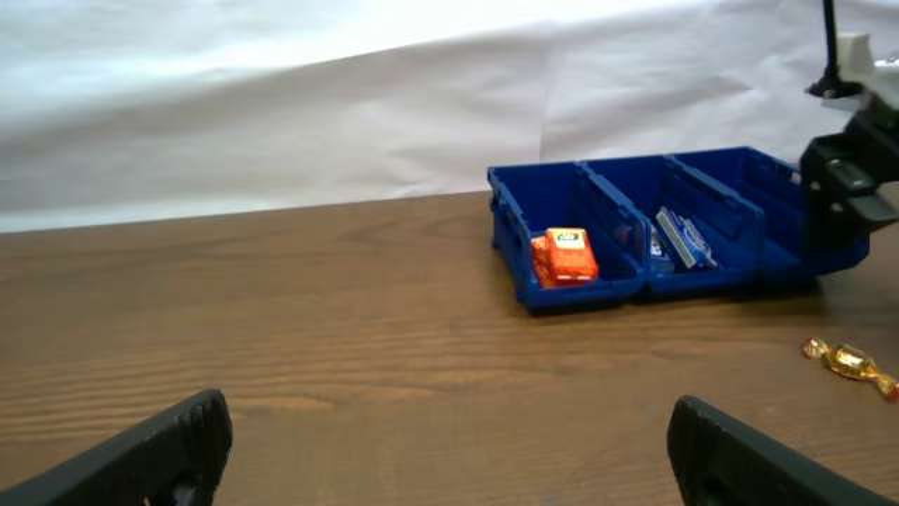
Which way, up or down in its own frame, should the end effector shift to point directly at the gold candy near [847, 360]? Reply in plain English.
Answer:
In the gripper's frame, pointing straight at the gold candy near [847, 360] requires the gripper to move down.
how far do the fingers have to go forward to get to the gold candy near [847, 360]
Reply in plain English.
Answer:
Only counting the approach direction, the gold candy near [847, 360] is forward of the fingertip plane by 7.9 in.
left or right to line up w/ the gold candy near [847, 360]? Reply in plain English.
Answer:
To bring the tool in line with the gold candy near [847, 360], nudge it right.
